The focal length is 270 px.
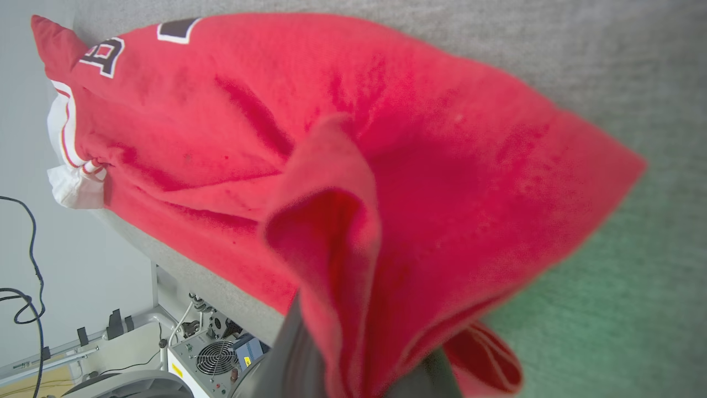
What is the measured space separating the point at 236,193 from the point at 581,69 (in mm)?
127

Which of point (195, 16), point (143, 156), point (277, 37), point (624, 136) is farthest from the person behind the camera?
point (143, 156)

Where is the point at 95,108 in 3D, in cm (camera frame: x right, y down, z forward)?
(-19.0, -6.4, 19.3)

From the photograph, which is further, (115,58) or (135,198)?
(135,198)

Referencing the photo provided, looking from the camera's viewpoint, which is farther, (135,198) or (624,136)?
(135,198)

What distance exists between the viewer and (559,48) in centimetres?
6.4

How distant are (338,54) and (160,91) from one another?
10.8 cm

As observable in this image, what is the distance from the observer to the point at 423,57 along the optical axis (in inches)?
2.86

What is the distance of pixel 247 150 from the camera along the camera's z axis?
0.12 meters

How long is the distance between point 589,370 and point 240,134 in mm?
145

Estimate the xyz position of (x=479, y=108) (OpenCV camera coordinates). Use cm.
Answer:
(3.3, -2.3, 6.9)

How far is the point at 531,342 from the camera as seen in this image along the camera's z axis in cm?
8.5

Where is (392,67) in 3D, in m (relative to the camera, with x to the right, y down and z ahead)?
(0.012, -0.037, 0.077)

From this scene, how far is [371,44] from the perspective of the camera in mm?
78

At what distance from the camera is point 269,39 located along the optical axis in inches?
3.77

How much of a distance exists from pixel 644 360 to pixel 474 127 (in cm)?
7.8

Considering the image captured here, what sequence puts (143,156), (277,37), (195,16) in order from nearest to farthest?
1. (277,37)
2. (195,16)
3. (143,156)

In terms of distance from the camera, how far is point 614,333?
0.07 meters

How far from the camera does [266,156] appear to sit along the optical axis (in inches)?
4.35

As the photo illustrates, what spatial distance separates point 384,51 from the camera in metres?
0.08

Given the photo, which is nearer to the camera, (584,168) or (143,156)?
(584,168)

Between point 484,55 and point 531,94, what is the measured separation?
0.02 metres
